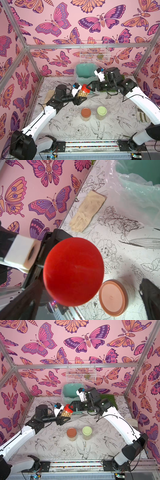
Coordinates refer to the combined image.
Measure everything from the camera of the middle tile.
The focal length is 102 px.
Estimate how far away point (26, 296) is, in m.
0.08
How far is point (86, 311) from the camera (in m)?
0.43
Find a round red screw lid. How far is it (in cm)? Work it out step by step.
Position in the image: (74, 272)
Opposite edges: (43, 271), (103, 271)
Size in pixels = 103 - 43 = 60 px
True size: about 5.9 cm
Distance from the camera = focal length * true size / size in pixels = 102 * 5.9 / 60 = 10.0 cm
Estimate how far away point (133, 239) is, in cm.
40.6
